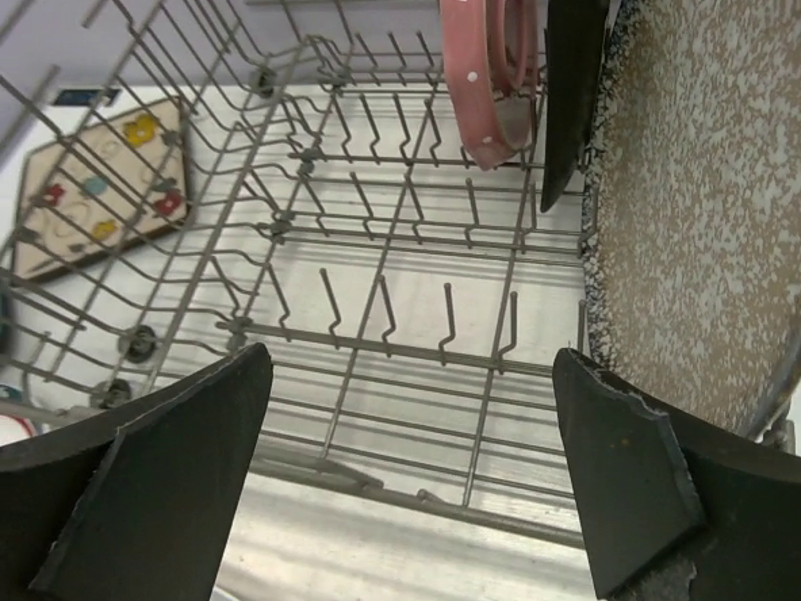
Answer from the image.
Along where the gripper points, the separation between its tips and the pink dotted plate seen at (x=485, y=3) is 0.263 m.
From the hand's current position, the pink dotted plate seen at (x=485, y=3) is to the right.
